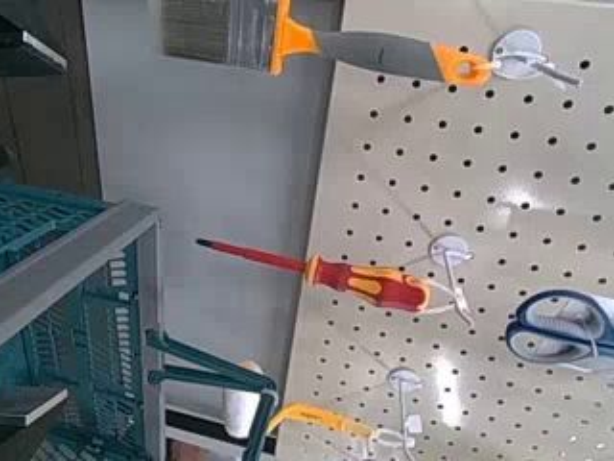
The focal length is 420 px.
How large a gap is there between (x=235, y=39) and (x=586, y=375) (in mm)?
468

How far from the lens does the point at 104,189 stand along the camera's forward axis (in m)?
0.487

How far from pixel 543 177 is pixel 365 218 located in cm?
15.3

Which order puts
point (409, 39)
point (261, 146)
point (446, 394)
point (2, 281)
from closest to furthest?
1. point (2, 281)
2. point (409, 39)
3. point (261, 146)
4. point (446, 394)

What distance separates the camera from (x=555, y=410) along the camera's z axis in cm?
47.7

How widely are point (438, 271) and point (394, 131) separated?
148 mm

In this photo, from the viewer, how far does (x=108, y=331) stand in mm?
367

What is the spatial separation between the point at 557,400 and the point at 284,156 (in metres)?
0.394

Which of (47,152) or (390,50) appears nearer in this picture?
(390,50)

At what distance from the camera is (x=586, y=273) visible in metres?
0.401

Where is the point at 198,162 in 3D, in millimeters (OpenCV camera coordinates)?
(-119, -75, 449)

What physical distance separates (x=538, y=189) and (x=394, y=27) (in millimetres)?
184

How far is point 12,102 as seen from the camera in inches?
13.28

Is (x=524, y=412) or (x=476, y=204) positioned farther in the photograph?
(x=524, y=412)

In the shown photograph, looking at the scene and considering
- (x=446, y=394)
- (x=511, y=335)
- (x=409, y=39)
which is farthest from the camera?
(x=446, y=394)

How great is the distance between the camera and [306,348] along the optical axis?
19.60 inches

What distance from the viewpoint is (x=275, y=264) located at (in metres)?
0.358

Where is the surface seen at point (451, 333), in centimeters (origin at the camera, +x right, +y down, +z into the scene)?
(15.2, 10.9, 45.4)

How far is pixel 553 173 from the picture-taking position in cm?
36.7

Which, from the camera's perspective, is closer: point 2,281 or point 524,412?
point 2,281

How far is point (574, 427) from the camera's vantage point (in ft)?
1.585

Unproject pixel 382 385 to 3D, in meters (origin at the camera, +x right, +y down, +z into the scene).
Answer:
(0.089, 0.185, 0.502)

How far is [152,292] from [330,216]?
184 mm
